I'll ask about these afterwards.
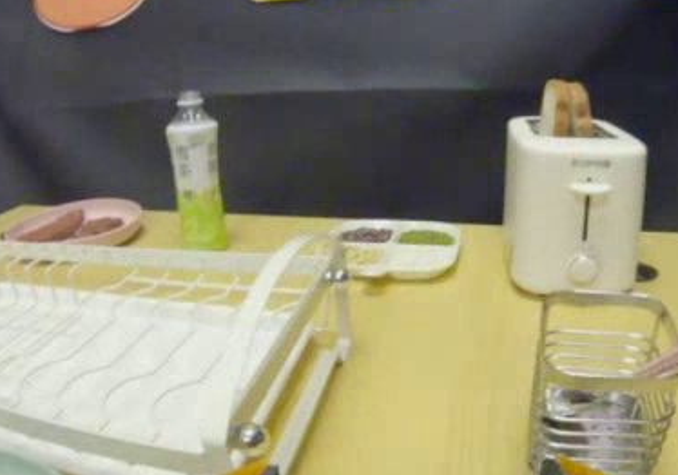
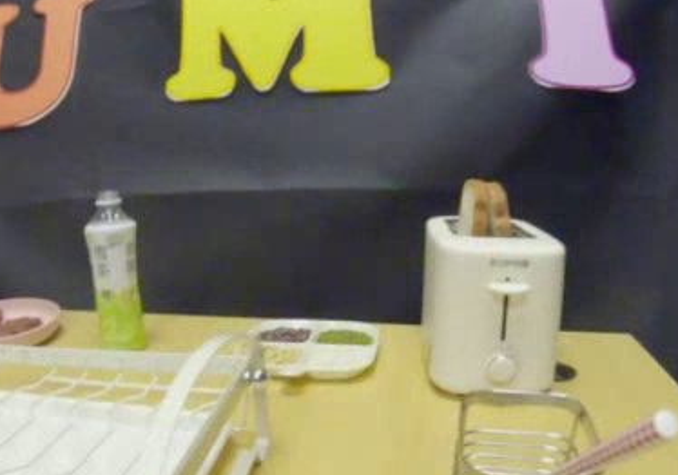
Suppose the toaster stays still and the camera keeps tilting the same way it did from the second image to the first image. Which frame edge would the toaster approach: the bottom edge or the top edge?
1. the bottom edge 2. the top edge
2
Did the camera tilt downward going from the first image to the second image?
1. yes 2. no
2
